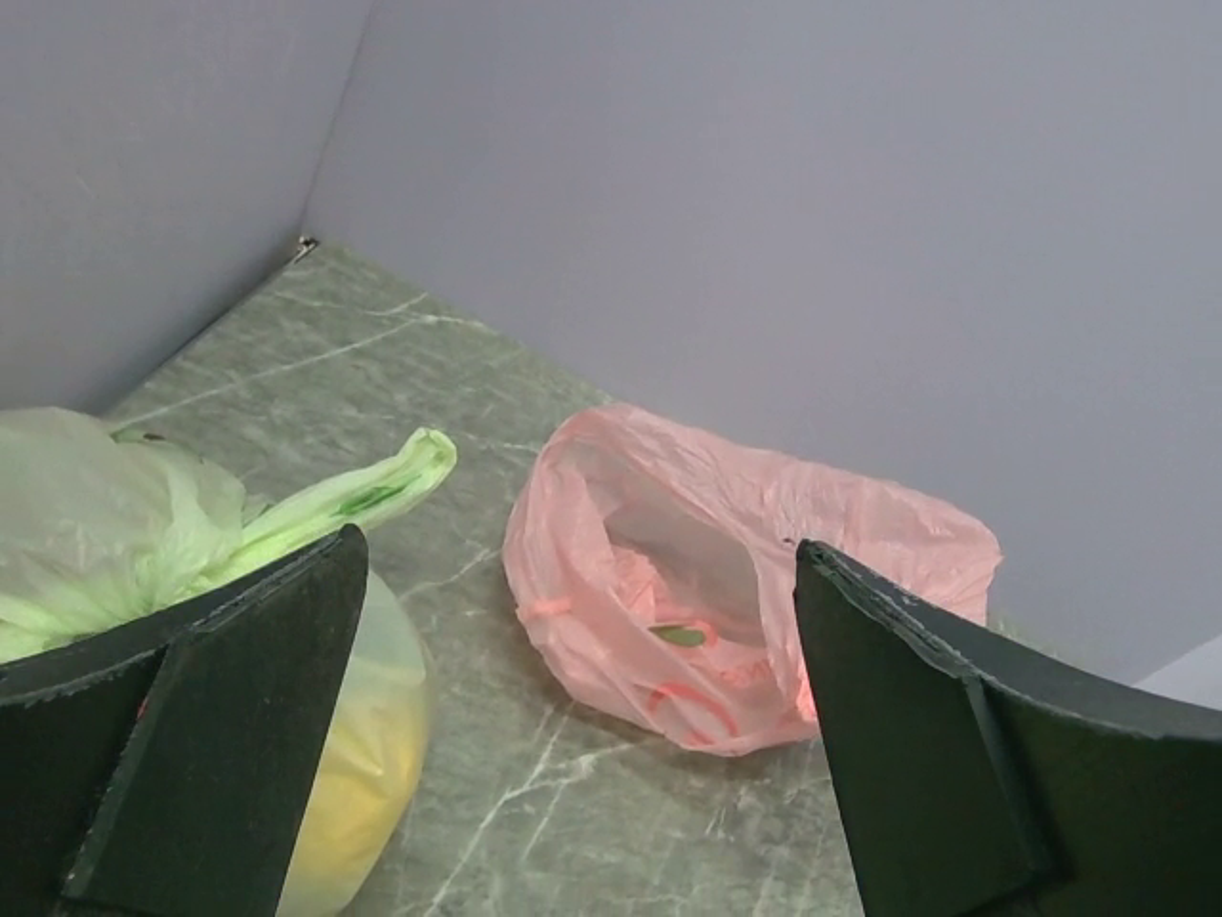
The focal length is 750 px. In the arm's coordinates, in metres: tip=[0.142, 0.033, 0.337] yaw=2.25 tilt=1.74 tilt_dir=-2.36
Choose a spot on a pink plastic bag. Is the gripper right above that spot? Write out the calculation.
Pink plastic bag: pixel (655, 533)
Where the gripper would land: below the picture
Offset right in the picture ≈ 0.184 m
Offset up in the picture ≈ 0.313 m
Picture right, in the arm's axes = (cos(yaw), sin(yaw)) = (cos(2.25), sin(2.25)) = (-0.628, 0.778)
Picture up, in the arm's axes = (-sin(yaw), cos(yaw)) = (-0.778, -0.628)
Move = offset right × picture right + offset up × picture up = 0.184 × (-0.628, 0.778) + 0.313 × (-0.778, -0.628) = (-0.359, -0.053) m
Goal = tip + move = (0.142, 0.033) + (-0.359, -0.053) = (-0.217, -0.020) m
Length of the move = √((-0.359)² + (-0.053)²) = 0.363 m
Lined up (within 0.02 m)? 0.363 ≥ 0.02, so no
